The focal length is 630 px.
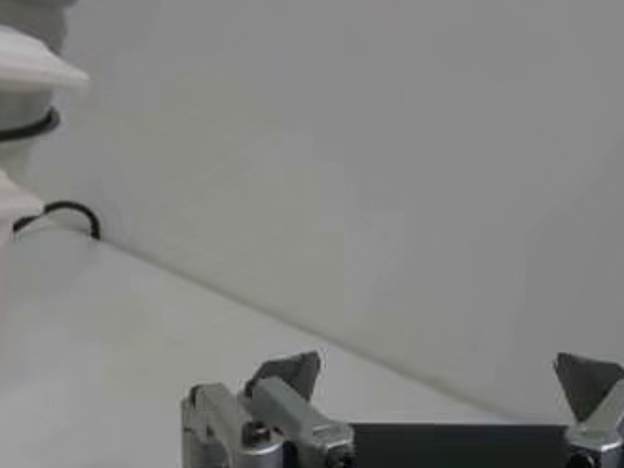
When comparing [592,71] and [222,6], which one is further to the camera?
[222,6]

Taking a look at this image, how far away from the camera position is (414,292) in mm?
525

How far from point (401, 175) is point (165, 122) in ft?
0.752

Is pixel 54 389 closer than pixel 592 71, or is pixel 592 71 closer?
pixel 54 389

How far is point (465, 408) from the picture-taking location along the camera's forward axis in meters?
0.505

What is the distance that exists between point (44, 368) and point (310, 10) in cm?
34.1

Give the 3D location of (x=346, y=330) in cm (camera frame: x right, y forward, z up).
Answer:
(3.2, 55.6, -8.5)

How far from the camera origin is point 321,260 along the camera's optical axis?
0.556 meters

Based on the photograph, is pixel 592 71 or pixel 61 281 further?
pixel 61 281

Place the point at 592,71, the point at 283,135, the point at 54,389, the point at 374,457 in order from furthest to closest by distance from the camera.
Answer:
the point at 283,135 > the point at 592,71 > the point at 54,389 > the point at 374,457

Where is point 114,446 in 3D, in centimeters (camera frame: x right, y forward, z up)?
(-10.2, 35.4, -11.2)

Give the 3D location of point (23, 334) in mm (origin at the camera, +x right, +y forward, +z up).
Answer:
(-184, 441, -65)

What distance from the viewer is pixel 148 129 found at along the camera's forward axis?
0.611 meters

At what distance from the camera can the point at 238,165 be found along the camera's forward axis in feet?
1.893

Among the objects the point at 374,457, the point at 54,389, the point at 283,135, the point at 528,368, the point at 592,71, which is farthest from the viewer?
the point at 283,135

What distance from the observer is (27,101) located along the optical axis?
0.325 metres

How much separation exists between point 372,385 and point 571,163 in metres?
0.233

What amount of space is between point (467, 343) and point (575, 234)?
5.05 inches

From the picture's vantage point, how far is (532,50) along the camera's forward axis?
0.456m

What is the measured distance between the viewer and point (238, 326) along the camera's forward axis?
0.538m

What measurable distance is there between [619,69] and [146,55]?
41.5 centimetres

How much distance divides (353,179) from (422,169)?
0.060m

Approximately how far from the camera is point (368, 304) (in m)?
0.544
